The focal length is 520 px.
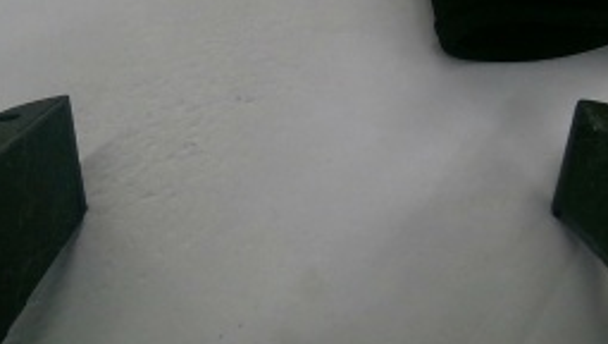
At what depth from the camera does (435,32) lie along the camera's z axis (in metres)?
0.115

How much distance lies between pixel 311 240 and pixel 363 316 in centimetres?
1.6

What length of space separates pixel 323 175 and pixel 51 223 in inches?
1.92

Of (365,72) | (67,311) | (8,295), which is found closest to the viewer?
(8,295)

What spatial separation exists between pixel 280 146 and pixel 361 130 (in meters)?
0.017

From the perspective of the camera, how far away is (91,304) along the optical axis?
0.297 feet

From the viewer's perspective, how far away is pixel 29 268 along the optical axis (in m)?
0.073

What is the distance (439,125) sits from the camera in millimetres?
107

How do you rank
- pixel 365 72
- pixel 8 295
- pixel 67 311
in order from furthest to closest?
pixel 365 72, pixel 67 311, pixel 8 295

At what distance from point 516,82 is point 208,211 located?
0.231 ft

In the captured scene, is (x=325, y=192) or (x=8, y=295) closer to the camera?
(x=8, y=295)

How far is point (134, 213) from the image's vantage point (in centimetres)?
9.7

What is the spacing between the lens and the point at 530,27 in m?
0.110

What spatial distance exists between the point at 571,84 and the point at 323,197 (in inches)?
2.38

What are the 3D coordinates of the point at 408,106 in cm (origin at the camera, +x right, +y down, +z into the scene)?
(2.2, -1.4, 10.8)

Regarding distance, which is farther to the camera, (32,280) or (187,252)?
(187,252)

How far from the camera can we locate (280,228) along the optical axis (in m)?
0.097

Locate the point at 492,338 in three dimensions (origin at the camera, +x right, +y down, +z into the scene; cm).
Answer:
(3.3, 2.9, 9.3)

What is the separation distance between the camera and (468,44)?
112 mm

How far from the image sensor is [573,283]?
3.83 inches

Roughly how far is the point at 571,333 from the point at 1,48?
0.411ft

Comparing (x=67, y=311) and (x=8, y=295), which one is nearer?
(x=8, y=295)

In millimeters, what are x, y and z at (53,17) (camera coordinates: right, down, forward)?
(-56, -34, 111)
